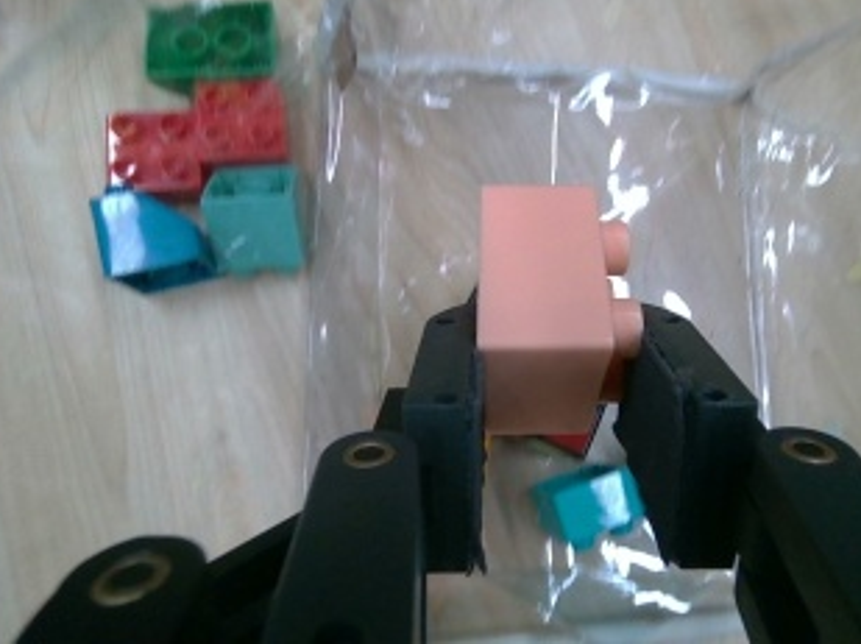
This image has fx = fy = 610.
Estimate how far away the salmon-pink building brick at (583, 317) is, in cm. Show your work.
True size ≈ 2.4 cm
Endpoints: (477, 317), (642, 317)
Apparent size = 642 − 477 = 165 px
Distance from the camera = focal length × true size / apparent size = 610 × 2.4 / 165 = 8.9 cm
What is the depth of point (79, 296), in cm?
22.9
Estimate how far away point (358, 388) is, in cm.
24.2
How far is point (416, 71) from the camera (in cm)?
26.7
